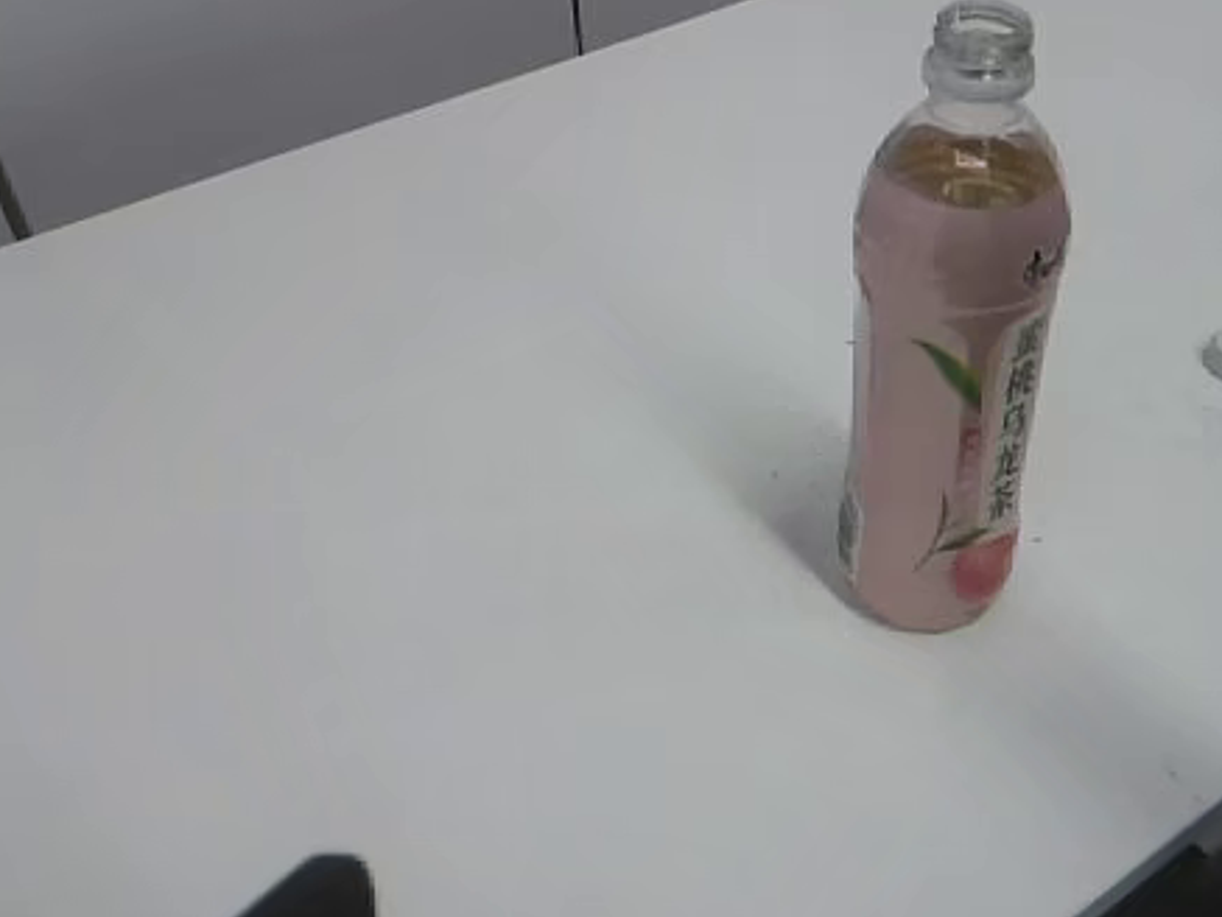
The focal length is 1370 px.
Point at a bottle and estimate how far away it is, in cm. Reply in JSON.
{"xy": [963, 216], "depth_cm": 29.9}
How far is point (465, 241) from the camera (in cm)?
52.2
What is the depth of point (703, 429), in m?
0.446
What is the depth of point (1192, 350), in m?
0.480
